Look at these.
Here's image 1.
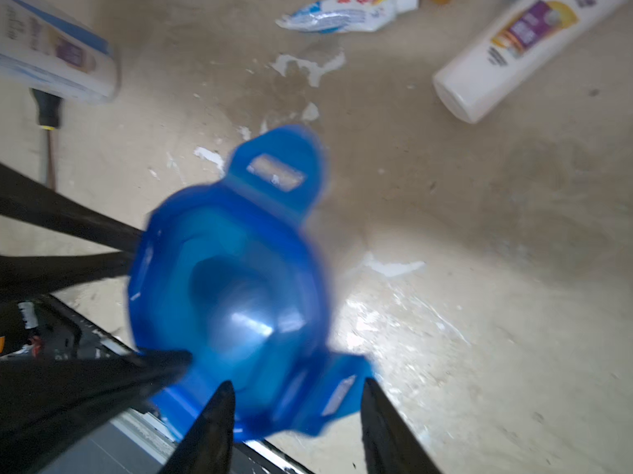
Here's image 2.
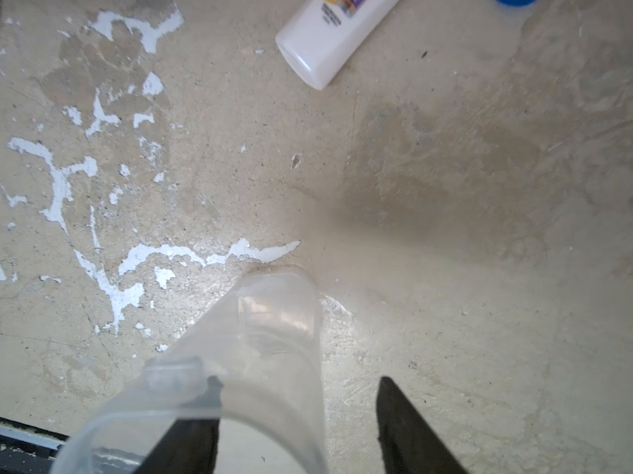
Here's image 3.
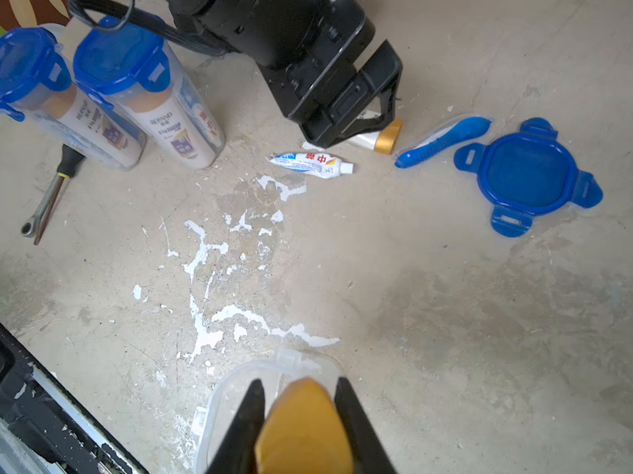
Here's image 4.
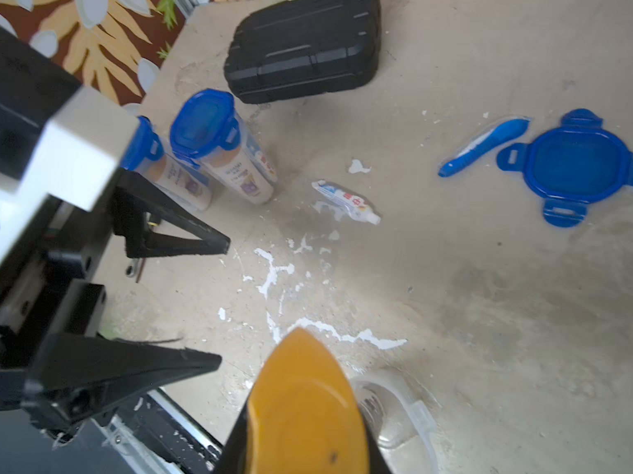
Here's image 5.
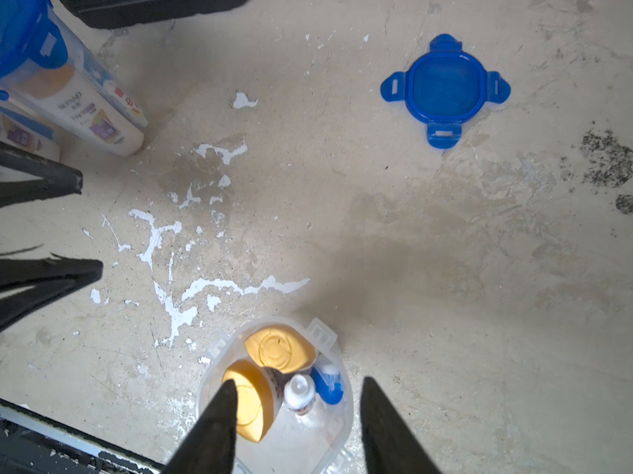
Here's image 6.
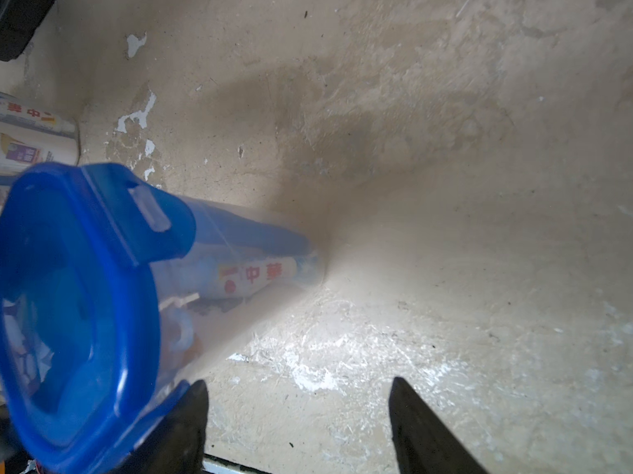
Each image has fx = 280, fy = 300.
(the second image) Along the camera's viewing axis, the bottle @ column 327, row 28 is 6.2 in out.
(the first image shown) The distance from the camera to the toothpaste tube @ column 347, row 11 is 8.1 in.
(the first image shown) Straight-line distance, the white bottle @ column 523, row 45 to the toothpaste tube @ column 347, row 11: 4.5 in.
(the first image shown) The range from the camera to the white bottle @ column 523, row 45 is 6.6 in.
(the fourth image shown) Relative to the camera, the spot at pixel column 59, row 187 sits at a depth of 3.6 in.
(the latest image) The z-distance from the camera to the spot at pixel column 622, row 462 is 5.9 in.
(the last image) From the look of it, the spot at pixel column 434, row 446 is 2.7 in from the camera.
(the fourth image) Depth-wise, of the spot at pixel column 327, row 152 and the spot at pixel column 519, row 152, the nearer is the spot at pixel column 519, row 152.
